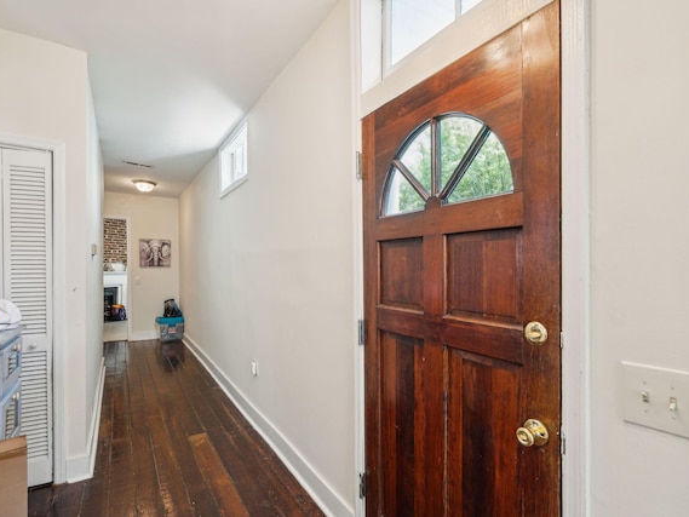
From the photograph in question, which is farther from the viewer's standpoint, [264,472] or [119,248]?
[119,248]

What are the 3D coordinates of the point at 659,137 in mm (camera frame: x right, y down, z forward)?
(640, -246, 716)

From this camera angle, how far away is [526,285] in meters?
0.95

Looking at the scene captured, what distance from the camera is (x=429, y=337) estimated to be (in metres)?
1.28

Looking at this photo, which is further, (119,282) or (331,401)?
(119,282)

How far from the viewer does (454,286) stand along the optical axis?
3.88 feet

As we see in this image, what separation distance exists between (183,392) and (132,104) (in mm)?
2800

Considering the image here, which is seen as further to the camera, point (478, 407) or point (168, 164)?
point (168, 164)

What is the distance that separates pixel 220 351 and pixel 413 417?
3313mm

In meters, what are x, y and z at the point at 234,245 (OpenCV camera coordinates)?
(-1.10, -0.13, 3.70)

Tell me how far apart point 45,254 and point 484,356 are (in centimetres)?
258

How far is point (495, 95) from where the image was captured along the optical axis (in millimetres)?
1027

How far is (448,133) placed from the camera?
1.22 metres

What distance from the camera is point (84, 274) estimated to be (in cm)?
240

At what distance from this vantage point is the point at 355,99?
169cm

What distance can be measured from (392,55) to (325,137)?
21.5 inches

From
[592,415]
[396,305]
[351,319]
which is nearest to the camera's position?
[592,415]

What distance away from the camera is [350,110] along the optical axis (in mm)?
1779

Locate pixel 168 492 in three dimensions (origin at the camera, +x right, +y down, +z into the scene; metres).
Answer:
(-1.03, 1.38, 2.18)

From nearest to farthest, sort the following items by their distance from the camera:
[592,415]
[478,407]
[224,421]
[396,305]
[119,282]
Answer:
[592,415] < [478,407] < [396,305] < [224,421] < [119,282]

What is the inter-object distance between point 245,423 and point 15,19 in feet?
10.1

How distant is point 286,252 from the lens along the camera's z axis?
251 centimetres

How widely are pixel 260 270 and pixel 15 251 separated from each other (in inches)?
58.7
